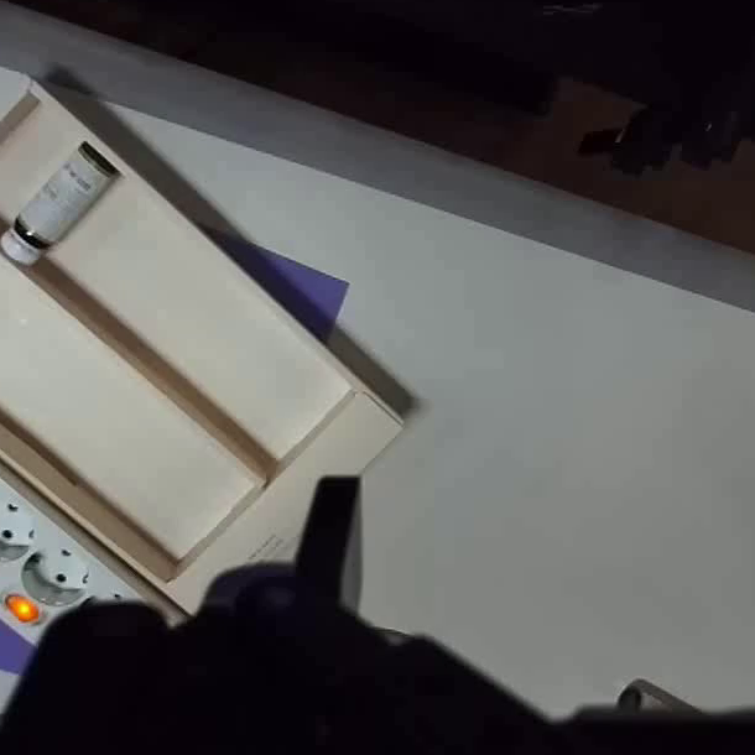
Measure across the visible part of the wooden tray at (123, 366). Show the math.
Real span ~ 18.4 cm
Edge pixels: (17, 472), (217, 248)
Span in the image = sqrt((217 - 17)**2 + (472 - 248)**2) = 300 px
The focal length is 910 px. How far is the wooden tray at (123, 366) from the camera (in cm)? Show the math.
Distance from the camera = focal length * real span / span in the image = 910 * 18.4 / 300 = 55.8 cm
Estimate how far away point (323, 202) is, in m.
0.55
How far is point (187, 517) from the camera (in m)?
0.59
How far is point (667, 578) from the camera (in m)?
0.65
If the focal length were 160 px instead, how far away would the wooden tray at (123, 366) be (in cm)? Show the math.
Distance from the camera = focal length * real span / span in the image = 160 * 18.4 / 300 = 9.8 cm
